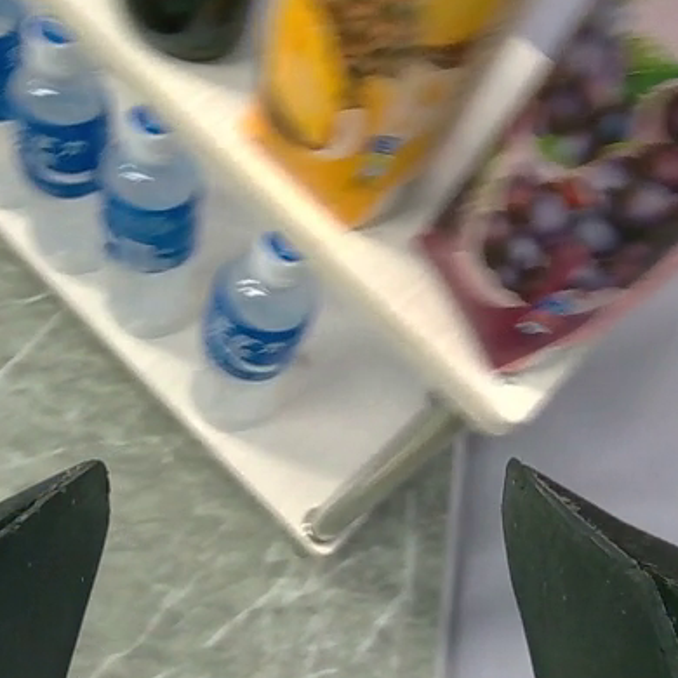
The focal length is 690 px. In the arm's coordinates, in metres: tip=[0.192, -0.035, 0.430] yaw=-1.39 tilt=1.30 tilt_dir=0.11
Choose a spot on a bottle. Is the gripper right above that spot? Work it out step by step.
Bottle: at (261, 310)
Going straight down, the gripper lands at: (184, 636)
Offset right in the picture ≈ 0.016 m
Offset up in the picture ≈ 0.162 m
Picture right, in the arm's axes = (cos(yaw), sin(yaw)) = (cos(-1.39), sin(-1.39)) = (0.180, -0.984)
Picture up, in the arm's axes = (-sin(yaw), cos(yaw)) = (0.984, 0.180)
Move = offset right × picture right + offset up × picture up = 0.016 × (0.180, -0.984) + 0.162 × (0.984, 0.180) = (0.162, 0.013) m
Goal = tip + move = (0.192, -0.035) + (0.162, 0.013) = (0.354, -0.022) m
Length of the move = √(0.162² + 0.013²) = 0.163 m
Lined up (within 0.02 m)? 0.163 ≥ 0.02, so no
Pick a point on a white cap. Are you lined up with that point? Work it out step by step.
White cap: at (275, 259)
Going straight down, the gripper lands at: (184, 636)
Offset right in the picture ≈ 0.018 m
Offset up in the picture ≈ 0.174 m
Picture right, in the arm's axes = (cos(yaw), sin(yaw)) = (cos(-1.39), sin(-1.39)) = (0.180, -0.984)
Picture up, in the arm's axes = (-sin(yaw), cos(yaw)) = (0.984, 0.180)
Move = offset right × picture right + offset up × picture up = 0.018 × (0.180, -0.984) + 0.174 × (0.984, 0.180) = (0.174, 0.014) m
Goal = tip + move = (0.192, -0.035) + (0.174, 0.014) = (0.366, -0.021) m
Length of the move = √(0.174² + 0.014²) = 0.175 m
Lined up (within 0.02 m)? 0.175 ≥ 0.02, so no
